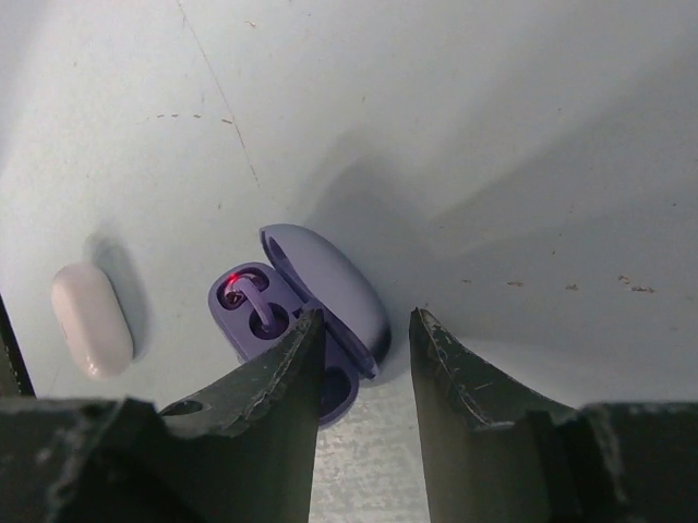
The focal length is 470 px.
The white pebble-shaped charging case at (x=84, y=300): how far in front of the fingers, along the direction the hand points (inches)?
about 2.3 inches
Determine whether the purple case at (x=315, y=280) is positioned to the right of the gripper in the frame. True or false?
false
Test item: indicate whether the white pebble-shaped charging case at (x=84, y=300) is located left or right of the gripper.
left
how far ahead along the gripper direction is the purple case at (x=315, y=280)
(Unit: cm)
about 0.6 centimeters
